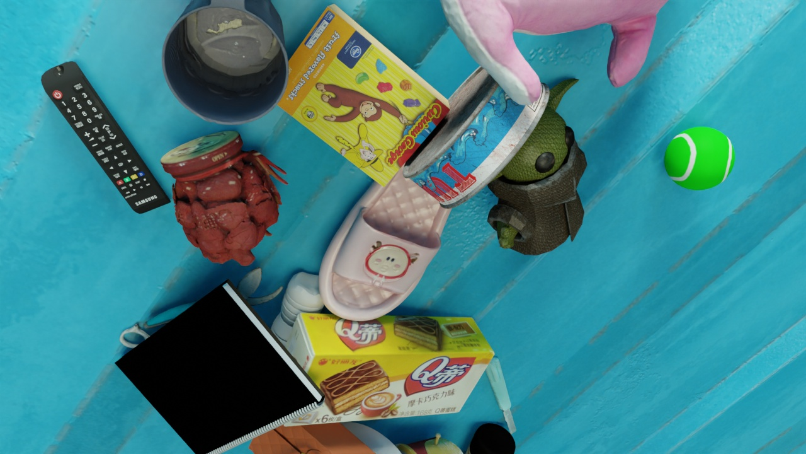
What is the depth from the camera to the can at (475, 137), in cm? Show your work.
Edge pixels: (543, 84), (450, 208)
Actual size across the line of sight ≈ 12.8 cm
Size in pixels = √((543 − 450)² + (208 − 84)²) = 155 px
Focal length ≈ 580 px
Distance = focal length × actual size ÷ size in pixels = 580 × 12.8 ÷ 155 = 47.9 cm
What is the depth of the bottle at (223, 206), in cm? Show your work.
Edge pixels: (223, 131), (223, 262)
Actual size across the line of sight ≈ 11.8 cm
Size in pixels = 262 − 131 = 131 px
Distance = focal length × actual size ÷ size in pixels = 580 × 11.8 ÷ 131 = 52.2 cm
